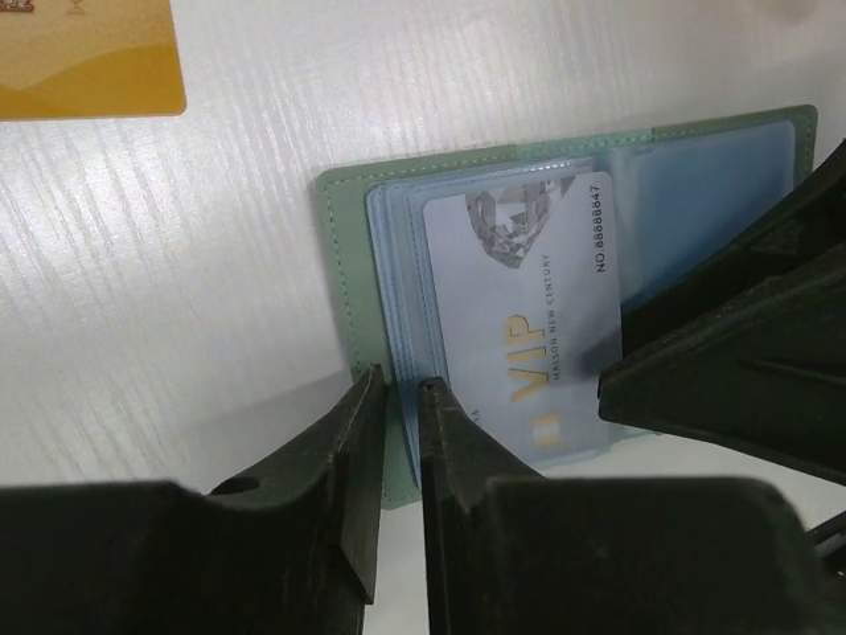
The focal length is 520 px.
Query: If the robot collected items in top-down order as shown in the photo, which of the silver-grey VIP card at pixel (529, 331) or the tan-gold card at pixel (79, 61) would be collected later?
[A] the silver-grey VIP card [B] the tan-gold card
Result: [A]
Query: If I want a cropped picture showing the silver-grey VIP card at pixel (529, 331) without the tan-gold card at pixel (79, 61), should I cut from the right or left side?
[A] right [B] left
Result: [B]
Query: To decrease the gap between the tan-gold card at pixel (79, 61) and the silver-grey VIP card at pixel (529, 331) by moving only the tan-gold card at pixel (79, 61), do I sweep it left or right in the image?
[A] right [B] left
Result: [A]
